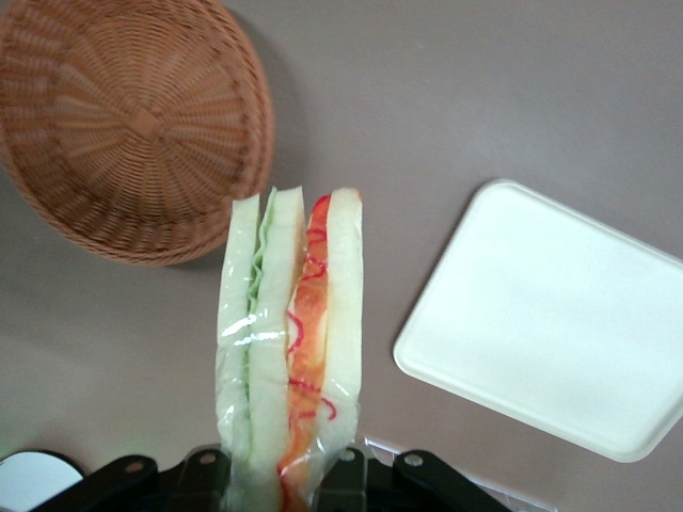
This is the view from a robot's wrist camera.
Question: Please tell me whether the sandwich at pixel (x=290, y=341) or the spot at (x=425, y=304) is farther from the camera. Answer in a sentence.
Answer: Comparing the spot at (x=425, y=304) and the sandwich at pixel (x=290, y=341), the more distant object is the spot at (x=425, y=304).

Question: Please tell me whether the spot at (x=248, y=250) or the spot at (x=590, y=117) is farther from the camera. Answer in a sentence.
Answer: Comparing the spot at (x=590, y=117) and the spot at (x=248, y=250), the more distant object is the spot at (x=590, y=117).

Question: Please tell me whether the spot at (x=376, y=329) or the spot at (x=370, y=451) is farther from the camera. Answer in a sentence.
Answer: Comparing the spot at (x=370, y=451) and the spot at (x=376, y=329), the more distant object is the spot at (x=376, y=329).

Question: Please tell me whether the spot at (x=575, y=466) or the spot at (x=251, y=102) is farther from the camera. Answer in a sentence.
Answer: Comparing the spot at (x=251, y=102) and the spot at (x=575, y=466), the more distant object is the spot at (x=575, y=466).

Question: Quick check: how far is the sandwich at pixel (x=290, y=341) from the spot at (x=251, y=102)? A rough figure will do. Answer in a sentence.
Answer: The actual distance between the sandwich at pixel (x=290, y=341) and the spot at (x=251, y=102) is close to 35 cm.

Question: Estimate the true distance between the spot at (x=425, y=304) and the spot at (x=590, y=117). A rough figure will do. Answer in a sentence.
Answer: A straight line from the spot at (x=425, y=304) to the spot at (x=590, y=117) would be 27 cm long.

